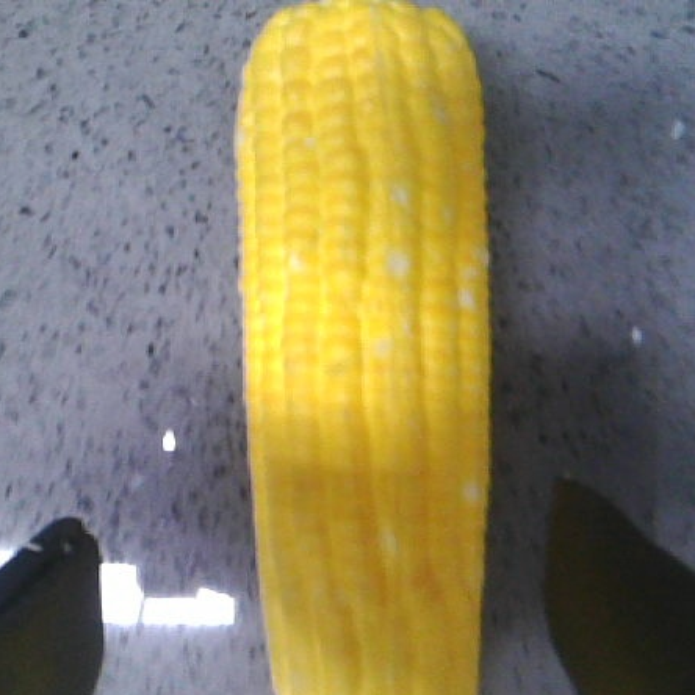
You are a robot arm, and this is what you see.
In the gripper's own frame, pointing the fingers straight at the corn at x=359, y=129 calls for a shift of 5 millimeters right and 60 millimeters up.
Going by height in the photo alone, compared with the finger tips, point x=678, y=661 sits lower.
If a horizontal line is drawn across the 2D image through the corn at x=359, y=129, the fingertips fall below it.
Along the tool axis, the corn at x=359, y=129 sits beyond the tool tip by 47 millimeters.
